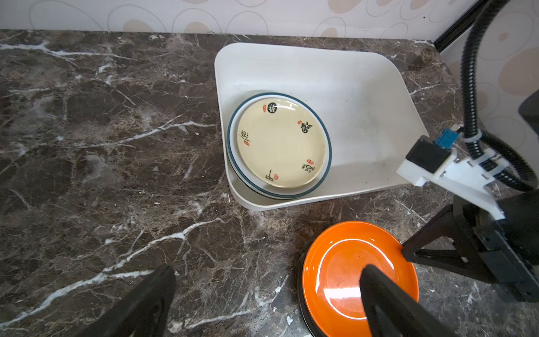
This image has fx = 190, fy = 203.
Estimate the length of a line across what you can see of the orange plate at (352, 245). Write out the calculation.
Real size ≈ 15.6 cm
Edges: (309, 311), (400, 244)
Apparent size = √((400 − 309)² + (311 − 244)²) = 113 px
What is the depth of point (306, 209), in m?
0.324
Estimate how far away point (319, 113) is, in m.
0.396
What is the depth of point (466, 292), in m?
0.343
